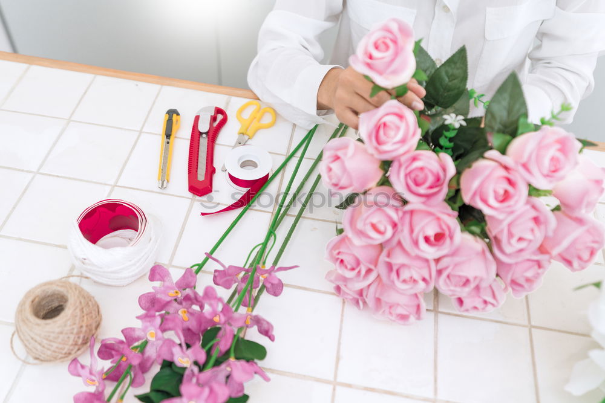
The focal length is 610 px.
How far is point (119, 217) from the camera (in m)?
0.708
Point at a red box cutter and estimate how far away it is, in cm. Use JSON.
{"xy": [204, 148], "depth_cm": 79.8}
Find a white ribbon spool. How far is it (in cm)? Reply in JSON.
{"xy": [114, 242], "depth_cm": 70.9}
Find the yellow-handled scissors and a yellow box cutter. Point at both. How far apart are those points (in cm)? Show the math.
Yellow-handled scissors: pixel (253, 121), depth ≈ 84.4 cm
Yellow box cutter: pixel (167, 146), depth ≈ 80.2 cm
Offset across the image ≈ 11.6 cm
Depth offset = 84.4 - 80.2 = 4.2 cm
Straight-line distance = √(offset across the image² + depth offset²) = √(11.6² + 4.2²) = 12.3 cm
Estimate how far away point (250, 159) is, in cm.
78.5
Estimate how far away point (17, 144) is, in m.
0.808
